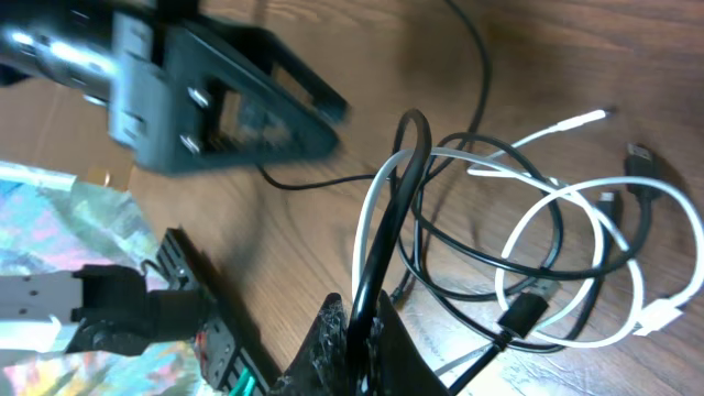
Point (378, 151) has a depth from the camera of 13.8 in.
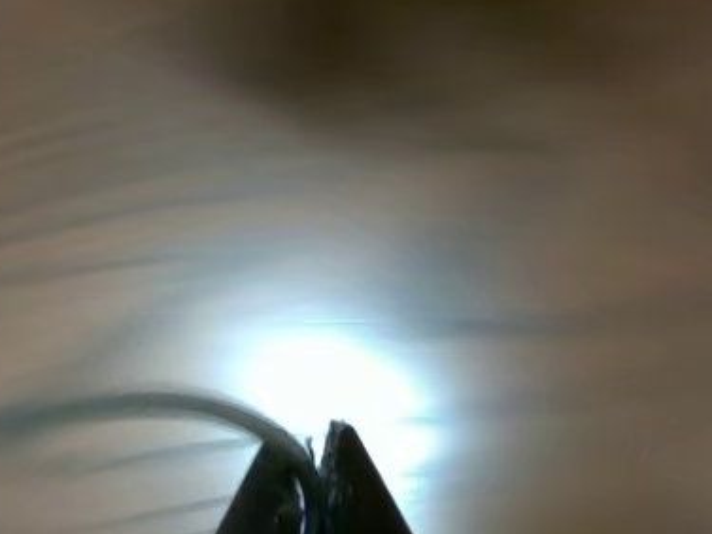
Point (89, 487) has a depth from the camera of 7.5 in.
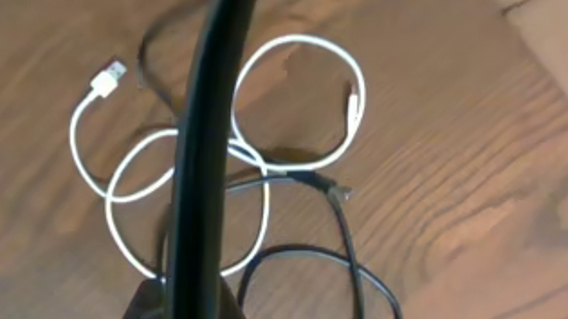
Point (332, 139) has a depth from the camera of 17.8 in.
